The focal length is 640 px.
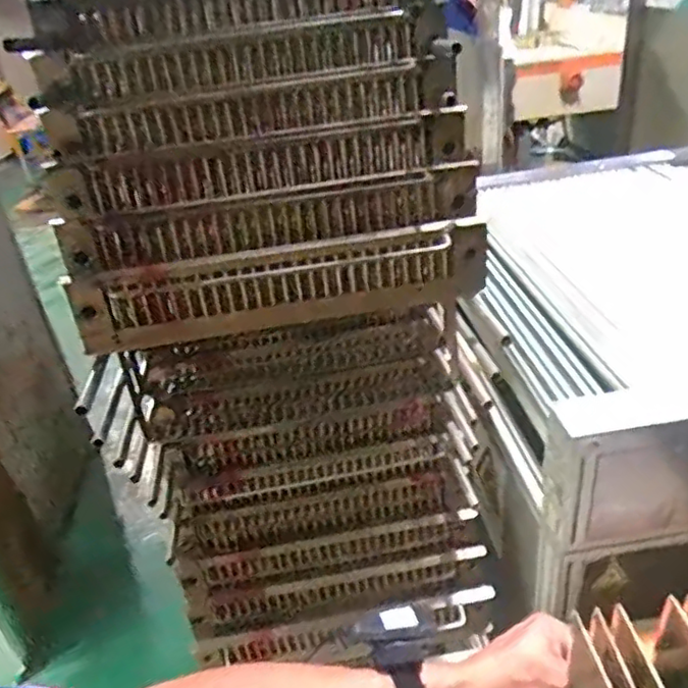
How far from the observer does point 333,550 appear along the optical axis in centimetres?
87.9

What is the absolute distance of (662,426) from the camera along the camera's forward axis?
0.69 metres

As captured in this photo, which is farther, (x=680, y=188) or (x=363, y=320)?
(x=680, y=188)

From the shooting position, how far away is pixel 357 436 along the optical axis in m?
0.90

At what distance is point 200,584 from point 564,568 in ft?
1.55

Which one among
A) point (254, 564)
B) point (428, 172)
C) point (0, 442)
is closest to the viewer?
point (428, 172)

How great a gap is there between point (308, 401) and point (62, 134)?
1.425ft

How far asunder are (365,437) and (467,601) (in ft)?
0.87

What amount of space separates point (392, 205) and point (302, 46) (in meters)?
0.19

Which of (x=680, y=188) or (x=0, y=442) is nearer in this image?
(x=680, y=188)

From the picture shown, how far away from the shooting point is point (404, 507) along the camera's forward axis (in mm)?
923

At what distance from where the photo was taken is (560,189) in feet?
4.72

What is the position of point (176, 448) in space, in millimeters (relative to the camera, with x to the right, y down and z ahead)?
(-221, 139, 853)

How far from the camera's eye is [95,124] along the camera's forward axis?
2.190ft

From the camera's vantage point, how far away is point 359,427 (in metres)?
0.90

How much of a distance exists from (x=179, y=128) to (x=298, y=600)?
626 mm

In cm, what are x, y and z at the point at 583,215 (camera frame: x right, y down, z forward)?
(53.3, -28.6, 143.2)

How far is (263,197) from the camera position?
2.019 ft

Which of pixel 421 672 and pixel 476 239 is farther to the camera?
pixel 476 239

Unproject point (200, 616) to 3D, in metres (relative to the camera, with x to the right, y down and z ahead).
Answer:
(-0.195, 0.368, 0.873)

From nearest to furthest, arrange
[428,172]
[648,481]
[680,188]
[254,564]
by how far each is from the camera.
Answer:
1. [428,172]
2. [648,481]
3. [254,564]
4. [680,188]

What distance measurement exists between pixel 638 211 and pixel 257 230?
3.534ft

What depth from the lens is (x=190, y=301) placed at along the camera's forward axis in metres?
0.63
